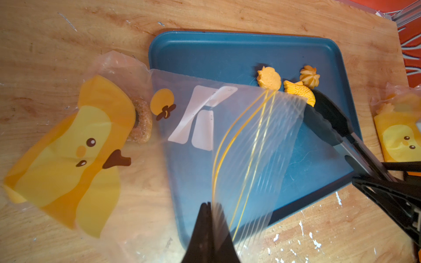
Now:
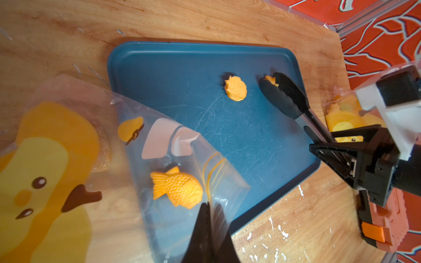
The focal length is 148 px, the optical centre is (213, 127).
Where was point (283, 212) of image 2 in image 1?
[315, 218]
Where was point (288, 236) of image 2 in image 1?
[321, 246]
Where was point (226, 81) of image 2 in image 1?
[259, 72]
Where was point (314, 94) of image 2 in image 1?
[360, 91]
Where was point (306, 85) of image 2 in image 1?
[351, 81]
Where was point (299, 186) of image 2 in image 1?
[337, 193]
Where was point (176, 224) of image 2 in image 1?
hidden
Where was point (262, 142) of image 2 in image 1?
[295, 139]
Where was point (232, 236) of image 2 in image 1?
[256, 234]
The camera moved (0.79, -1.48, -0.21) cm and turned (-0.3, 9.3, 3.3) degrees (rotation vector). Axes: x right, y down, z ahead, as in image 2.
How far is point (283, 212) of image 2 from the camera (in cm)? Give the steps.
Match in image 1: (315, 218)
Lens distortion: small, but non-square pixels can throw off triangulation
Depth ≈ 28.4 cm
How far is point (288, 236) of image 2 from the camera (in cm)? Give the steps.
Match in image 1: (321, 246)
Lens distortion: small, but non-square pixels can throw off triangulation
Depth ≈ 28.2 cm
